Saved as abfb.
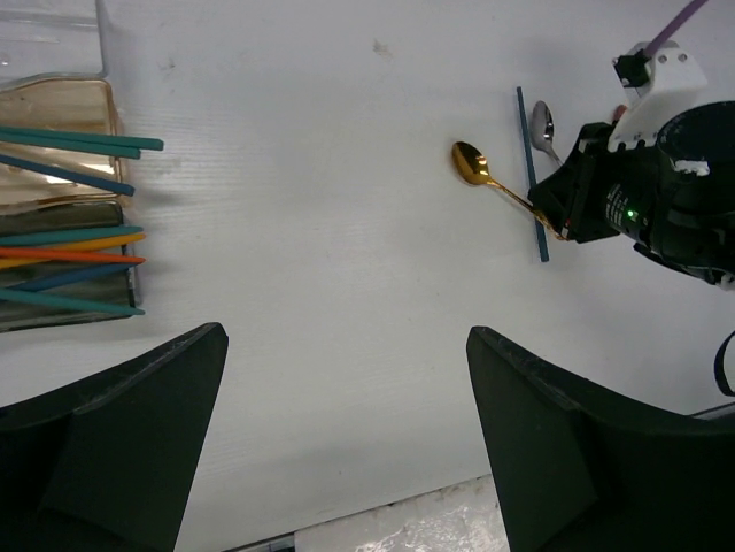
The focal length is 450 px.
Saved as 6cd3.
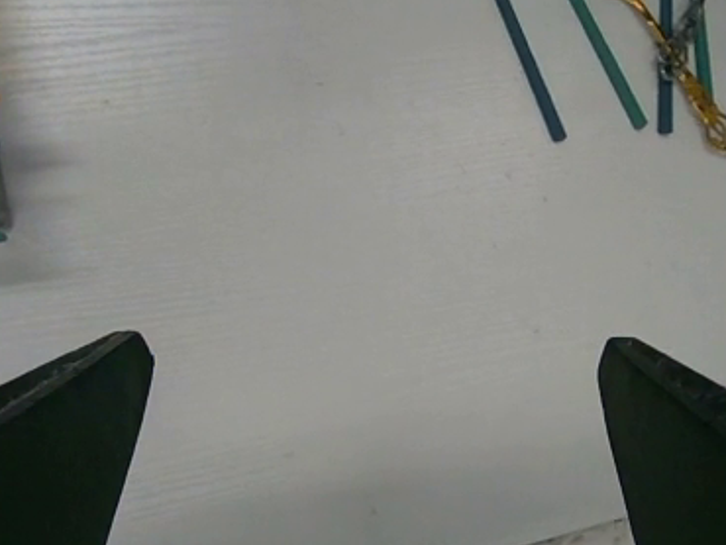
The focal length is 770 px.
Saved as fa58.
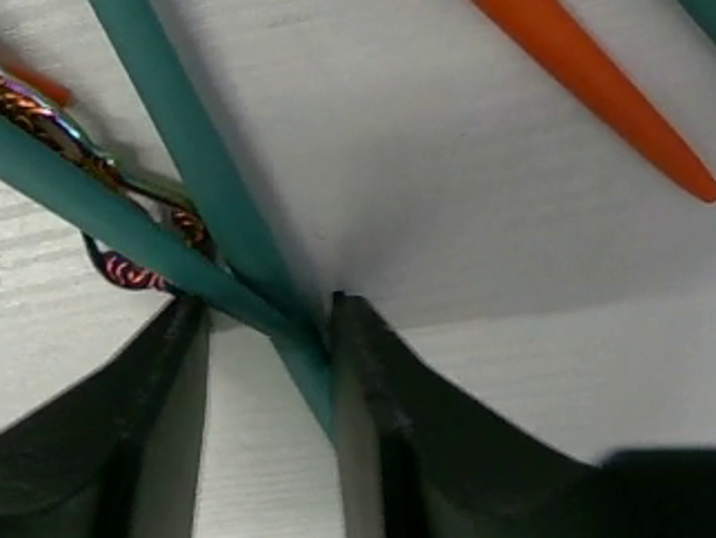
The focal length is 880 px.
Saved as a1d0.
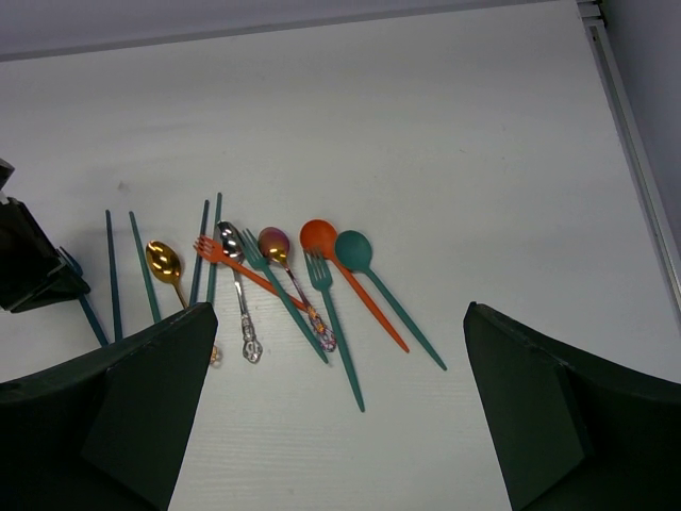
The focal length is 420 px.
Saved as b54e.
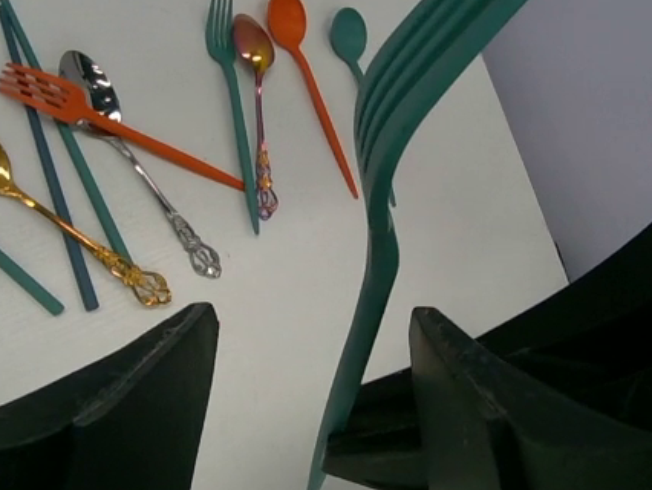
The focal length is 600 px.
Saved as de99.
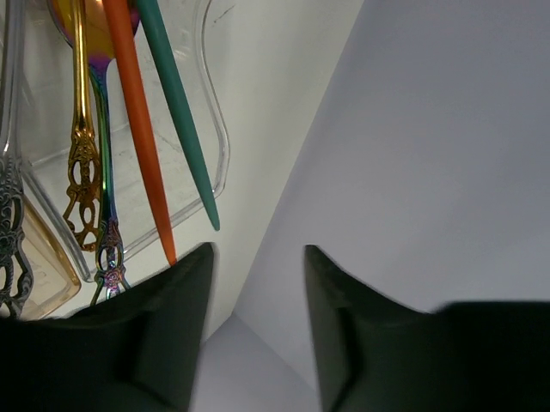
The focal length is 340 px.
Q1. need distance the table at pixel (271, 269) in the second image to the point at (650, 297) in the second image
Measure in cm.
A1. 21.8

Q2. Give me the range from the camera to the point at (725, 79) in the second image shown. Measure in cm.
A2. 43.8

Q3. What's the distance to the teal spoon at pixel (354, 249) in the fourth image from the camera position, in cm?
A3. 45.7

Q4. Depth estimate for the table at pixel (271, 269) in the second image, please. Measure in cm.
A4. 38.5

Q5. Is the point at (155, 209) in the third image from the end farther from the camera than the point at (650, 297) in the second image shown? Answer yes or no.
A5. Yes.

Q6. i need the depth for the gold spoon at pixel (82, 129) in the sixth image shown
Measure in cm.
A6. 12.3

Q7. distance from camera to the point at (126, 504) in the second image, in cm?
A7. 37.7

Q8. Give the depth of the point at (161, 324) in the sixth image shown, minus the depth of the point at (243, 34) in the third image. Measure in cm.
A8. -4.3

